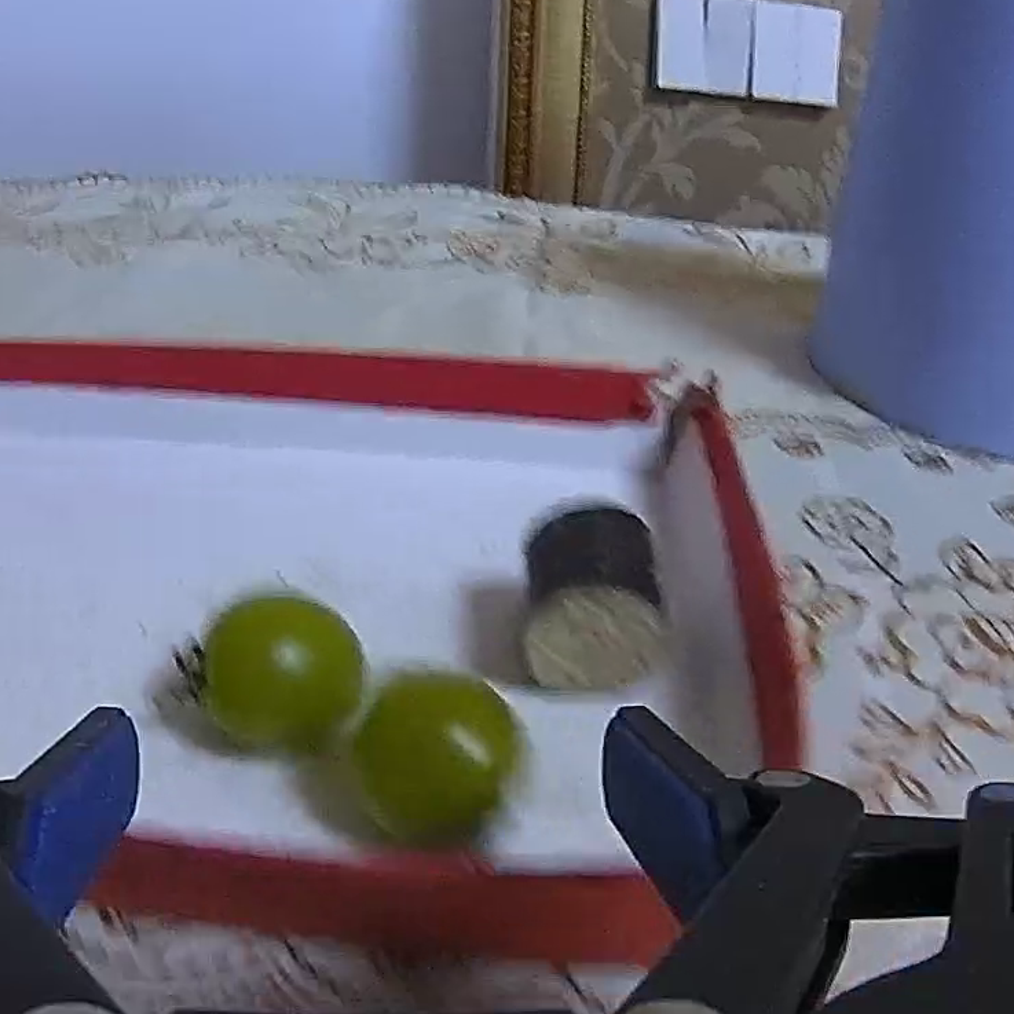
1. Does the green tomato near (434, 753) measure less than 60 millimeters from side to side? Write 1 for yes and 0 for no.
1
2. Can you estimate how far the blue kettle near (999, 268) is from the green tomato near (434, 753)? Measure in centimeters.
28.2 centimeters
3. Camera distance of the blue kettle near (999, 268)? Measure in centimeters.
31.7 centimeters
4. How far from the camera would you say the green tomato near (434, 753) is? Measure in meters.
0.188 meters
